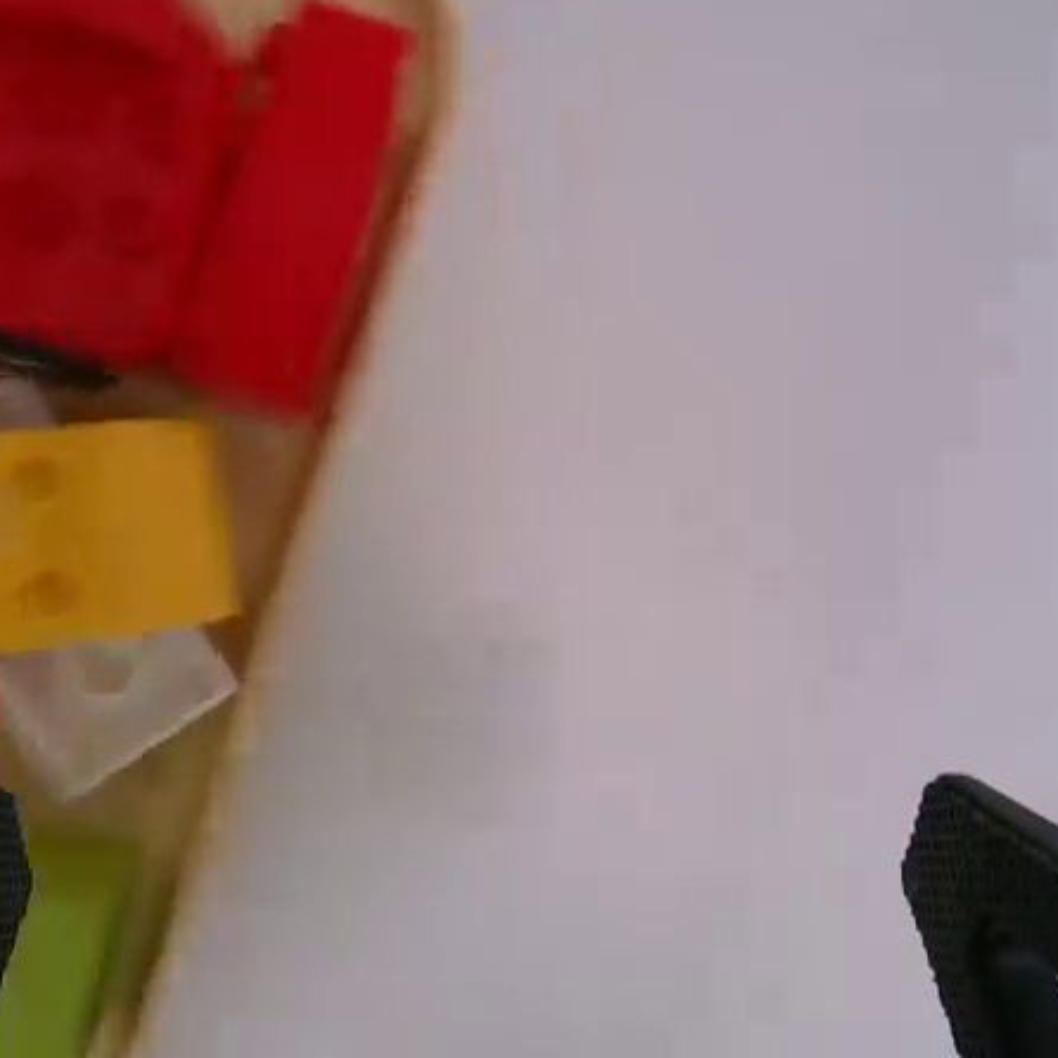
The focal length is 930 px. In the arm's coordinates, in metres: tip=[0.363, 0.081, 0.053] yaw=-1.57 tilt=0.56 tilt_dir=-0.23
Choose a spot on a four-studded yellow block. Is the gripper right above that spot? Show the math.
Four-studded yellow block: at (22, 542)
Spot straight below the gripper: (407, 713)
Gap right in the picture ≈ -0.059 m
Gap up in the picture ≈ 0.031 m
Picture right, in the arm's axes = (cos(yaw), sin(yaw)) = (cos(-1.57), sin(-1.57)) = (0.001, -1.000)
Picture up, in the arm's axes = (-sin(yaw), cos(yaw)) = (1.000, 0.001)
Move = gap right × picture right + gap up × picture up = -0.059 × (0.001, -1.000) + 0.031 × (1.000, 0.001) = (0.031, 0.059) m
New position = tip + move = (0.363, 0.081) + (0.031, 0.059) = (0.394, 0.140) m
Length of the move = √(0.031² + 0.059²) = 0.067 m
Lined up (within 0.02 m)? 0.067 ≥ 0.02, so no
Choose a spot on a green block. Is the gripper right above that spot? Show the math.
Green block: at (55, 942)
Spot straight below the gripper: (407, 713)
Gap right in the picture ≈ -0.055 m
Gap up in the picture ≈ -0.027 m
Picture right, in the arm's axes = (cos(yaw), sin(yaw)) = (cos(-1.57), sin(-1.57)) = (0.001, -1.000)
Picture up, in the arm's axes = (-sin(yaw), cos(yaw)) = (1.000, 0.001)
Move = gap right × picture right + gap up × picture up = -0.055 × (0.001, -1.000) + (-0.027) × (1.000, 0.001) = (-0.027, 0.055) m
New position = tip + move = (0.363, 0.081) + (-0.027, 0.055) = (0.336, 0.136) m
Length of the move = √((-0.027)² + 0.055²) = 0.061 m
Lined up (within 0.02 m)? 0.061 ≥ 0.02, so no
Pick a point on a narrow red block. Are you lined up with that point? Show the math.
Narrow red block: at (297, 190)
Spot straight below the gripper: (407, 713)
Gap right in the picture ≈ -0.021 m
Gap up in the picture ≈ 0.086 m
Picture right, in the arm's axes = (cos(yaw), sin(yaw)) = (cos(-1.57), sin(-1.57)) = (0.001, -1.000)
Picture up, in the arm's axes = (-sin(yaw), cos(yaw)) = (1.000, 0.001)
Move = gap right × picture right + gap up × picture up = -0.021 × (0.001, -1.000) + 0.086 × (1.000, 0.001) = (0.086, 0.021) m
New position = tip + move = (0.363, 0.081) + (0.086, 0.021) = (0.449, 0.102) m
Length of the move = √(0.086² + 0.021²) = 0.089 m
Lined up (within 0.02 m)? 0.089 ≥ 0.02, so no
